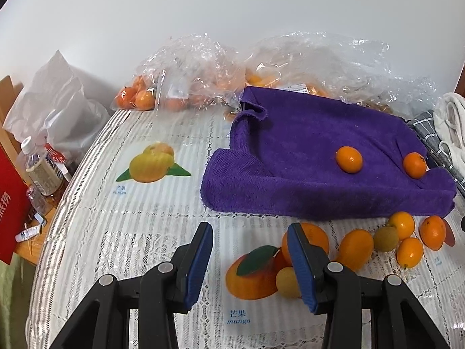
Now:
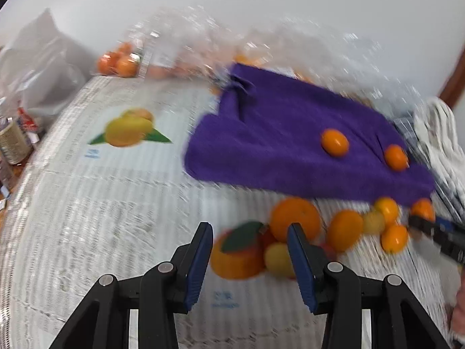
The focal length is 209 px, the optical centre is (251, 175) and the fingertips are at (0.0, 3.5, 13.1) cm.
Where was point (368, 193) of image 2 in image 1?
[384, 208]
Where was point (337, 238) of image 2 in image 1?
[347, 254]
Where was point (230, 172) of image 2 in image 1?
[244, 202]
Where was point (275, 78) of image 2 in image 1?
[288, 96]
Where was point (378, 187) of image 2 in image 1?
[393, 201]
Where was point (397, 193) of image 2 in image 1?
[414, 204]
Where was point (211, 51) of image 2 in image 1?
[222, 78]
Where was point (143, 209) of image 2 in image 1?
[167, 239]
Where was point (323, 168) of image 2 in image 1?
[332, 191]
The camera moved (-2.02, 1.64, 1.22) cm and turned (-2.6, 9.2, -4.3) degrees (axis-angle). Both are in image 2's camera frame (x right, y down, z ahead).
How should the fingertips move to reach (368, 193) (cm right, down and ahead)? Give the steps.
Same point in image 1: (384, 208)
Lens distortion: too large to triangulate
Estimated depth ≈ 20.6 cm
Right of the camera ≈ 13.1 cm
Down from the camera ≈ 2.0 cm
From the fingertips = (right, down, depth) - fingertips = (13.1, 2.0, 20.6) - (0.0, 3.5, 13.1) = (13.1, -1.5, 7.5) cm
Would closing now pinch that exact spot? no
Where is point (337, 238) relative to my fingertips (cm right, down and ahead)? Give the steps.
Same point in image 1: (347, 254)
Lens distortion: too large to triangulate
Estimated depth ≈ 15.1 cm
Right of the camera ≈ 6.9 cm
Down from the camera ≈ 5.1 cm
From the fingertips = (right, down, depth) - fingertips = (6.9, 5.1, 15.1) - (0.0, 3.5, 13.1) = (6.9, 1.6, 2.0) cm
Would closing now pinch that exact spot? no
